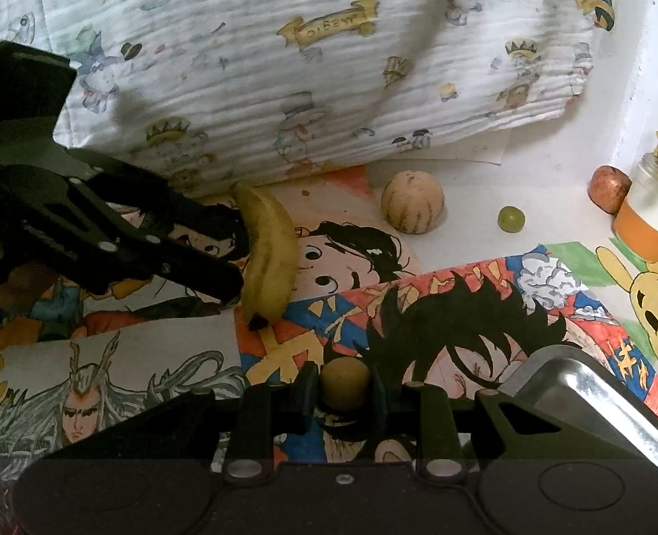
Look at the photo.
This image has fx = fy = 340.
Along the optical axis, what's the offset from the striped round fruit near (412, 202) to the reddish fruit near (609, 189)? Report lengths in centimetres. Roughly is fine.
6 cm
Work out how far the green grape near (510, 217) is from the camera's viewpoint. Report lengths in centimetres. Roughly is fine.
27 cm
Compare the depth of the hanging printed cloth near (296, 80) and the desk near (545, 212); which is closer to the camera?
the hanging printed cloth
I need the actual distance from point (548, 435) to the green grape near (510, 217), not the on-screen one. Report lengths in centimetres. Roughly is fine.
26 cm
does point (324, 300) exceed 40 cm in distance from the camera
no
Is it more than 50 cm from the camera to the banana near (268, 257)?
no
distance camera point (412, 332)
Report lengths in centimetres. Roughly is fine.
20 cm
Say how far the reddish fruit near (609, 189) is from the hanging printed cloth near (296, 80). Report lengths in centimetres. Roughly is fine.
38 cm
